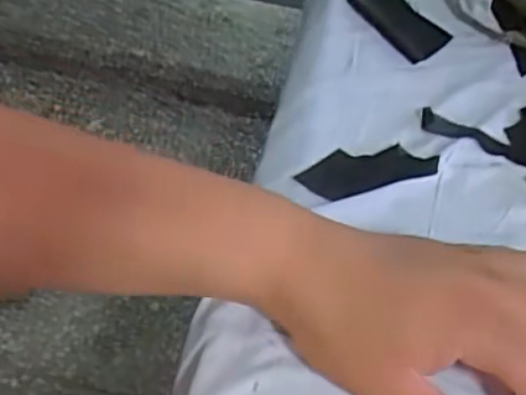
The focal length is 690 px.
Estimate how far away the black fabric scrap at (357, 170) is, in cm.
33.9
